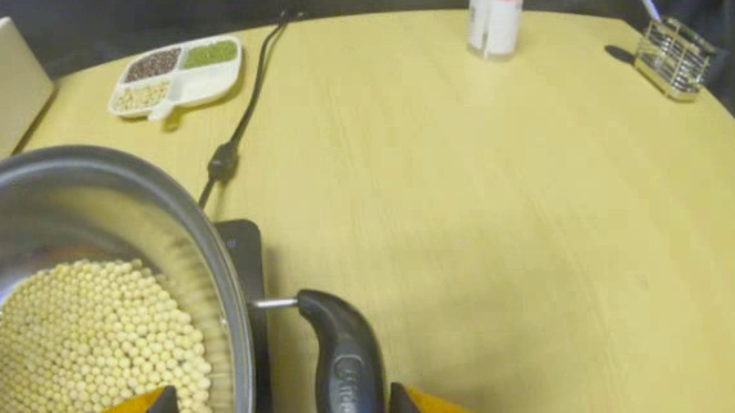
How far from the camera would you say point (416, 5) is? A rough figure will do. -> 57 cm
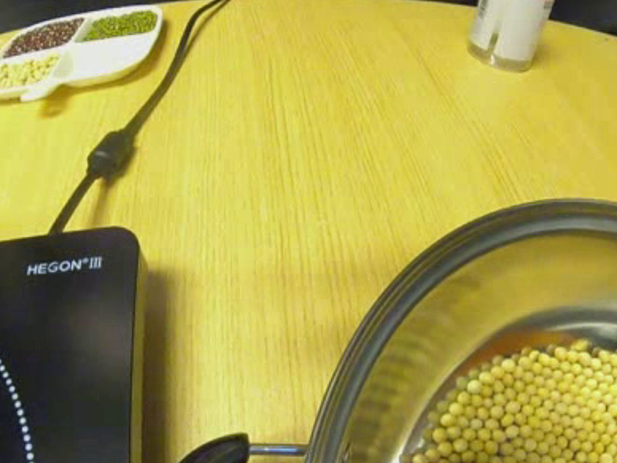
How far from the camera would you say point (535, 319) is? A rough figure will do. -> 21 cm
